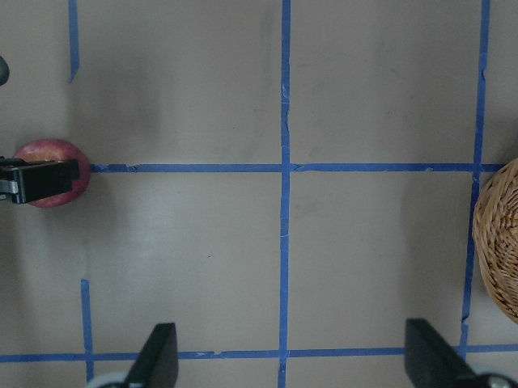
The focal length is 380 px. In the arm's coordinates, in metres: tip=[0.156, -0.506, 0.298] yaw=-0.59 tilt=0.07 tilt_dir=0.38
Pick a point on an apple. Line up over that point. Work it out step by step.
Apple: at (45, 149)
Where the gripper would land: (262, 227)
Gap right in the picture ≈ -0.231 m
Gap up in the picture ≈ 0.097 m
Picture right, in the arm's axes = (cos(yaw), sin(yaw)) = (cos(-0.59), sin(-0.59)) = (0.831, -0.556)
Picture up, in the arm's axes = (-sin(yaw), cos(yaw)) = (0.556, 0.831)
Move = gap right · picture right + gap up · picture up = -0.231 · (0.831, -0.556) + 0.097 · (0.556, 0.831) = (-0.138, 0.209) m
New position = tip + move = (0.156, -0.506) + (-0.138, 0.209) = (0.018, -0.297) m
Distance to move = √((-0.138)² + 0.209²) = 0.250 m
Lined up to begin with (within 0.02 m)? 0.250 ≥ 0.02, so no
